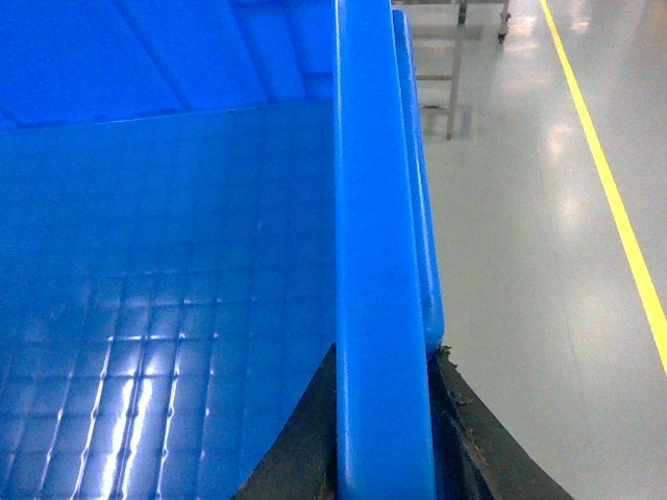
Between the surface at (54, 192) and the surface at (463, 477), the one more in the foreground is the surface at (463, 477).
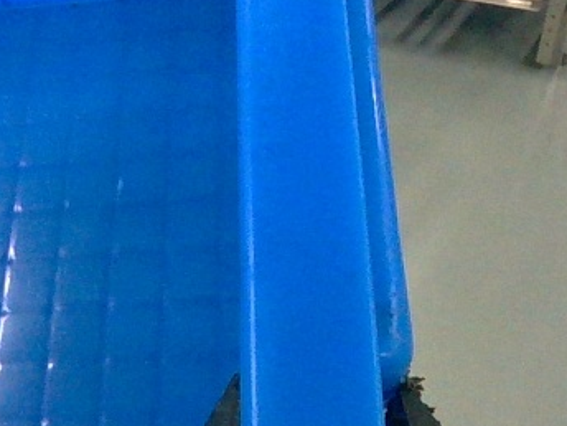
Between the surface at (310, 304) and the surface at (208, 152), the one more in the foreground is the surface at (310, 304).
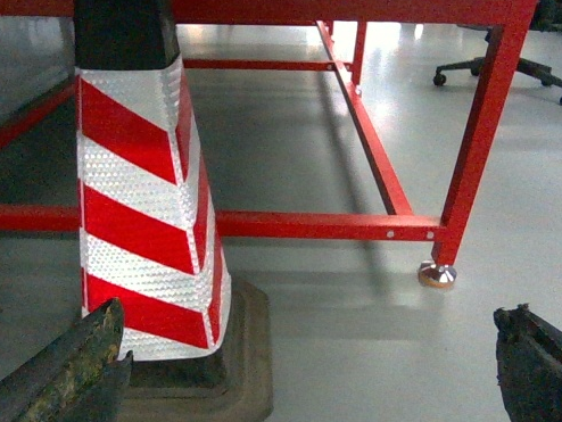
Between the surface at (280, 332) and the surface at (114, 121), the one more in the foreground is the surface at (114, 121).
